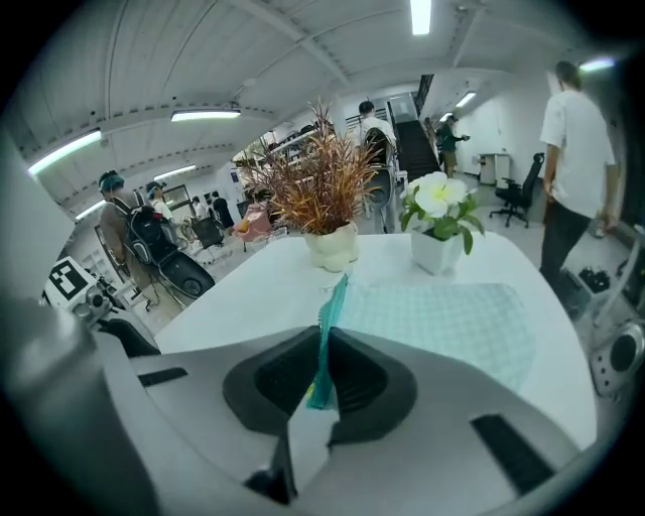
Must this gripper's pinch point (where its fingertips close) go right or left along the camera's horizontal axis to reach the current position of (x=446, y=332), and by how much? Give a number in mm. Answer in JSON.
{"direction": "right", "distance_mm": 143}

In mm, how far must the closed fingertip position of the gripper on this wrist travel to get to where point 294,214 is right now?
161

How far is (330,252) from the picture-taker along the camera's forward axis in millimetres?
271

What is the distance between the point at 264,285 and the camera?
31.7cm

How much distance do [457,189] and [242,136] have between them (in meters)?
5.093

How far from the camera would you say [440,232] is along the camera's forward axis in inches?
6.43

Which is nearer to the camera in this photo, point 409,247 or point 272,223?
point 409,247

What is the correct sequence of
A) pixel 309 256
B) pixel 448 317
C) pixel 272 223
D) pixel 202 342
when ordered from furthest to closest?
pixel 272 223 > pixel 309 256 > pixel 202 342 > pixel 448 317

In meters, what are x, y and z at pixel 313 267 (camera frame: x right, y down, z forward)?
(-0.024, 0.028, 0.333)

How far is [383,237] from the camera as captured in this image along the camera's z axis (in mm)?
366

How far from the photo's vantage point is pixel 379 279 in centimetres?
24.4

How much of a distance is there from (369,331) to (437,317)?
86 millimetres

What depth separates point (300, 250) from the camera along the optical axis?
0.431 metres

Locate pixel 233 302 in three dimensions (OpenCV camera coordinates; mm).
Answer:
(-193, 102, 287)

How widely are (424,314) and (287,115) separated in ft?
14.491

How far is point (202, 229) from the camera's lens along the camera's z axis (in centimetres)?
257.6

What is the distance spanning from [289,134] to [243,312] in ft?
12.061

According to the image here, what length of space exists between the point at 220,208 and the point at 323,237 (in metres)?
4.926

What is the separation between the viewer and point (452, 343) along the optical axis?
4.69 inches

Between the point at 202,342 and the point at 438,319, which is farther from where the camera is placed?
the point at 202,342

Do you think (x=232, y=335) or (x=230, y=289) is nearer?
(x=232, y=335)

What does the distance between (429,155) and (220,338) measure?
18.123 feet

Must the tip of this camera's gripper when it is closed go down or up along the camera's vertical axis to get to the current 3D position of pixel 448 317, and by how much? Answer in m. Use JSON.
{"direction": "down", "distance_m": 0.023}

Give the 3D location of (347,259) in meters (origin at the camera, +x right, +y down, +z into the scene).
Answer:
(0.042, 0.009, 0.286)

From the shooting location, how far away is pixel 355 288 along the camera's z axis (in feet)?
0.790

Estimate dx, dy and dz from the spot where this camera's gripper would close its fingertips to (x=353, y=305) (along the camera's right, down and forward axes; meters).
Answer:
(0.048, 0.020, 0.105)

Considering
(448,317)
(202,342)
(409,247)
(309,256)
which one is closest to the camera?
(448,317)
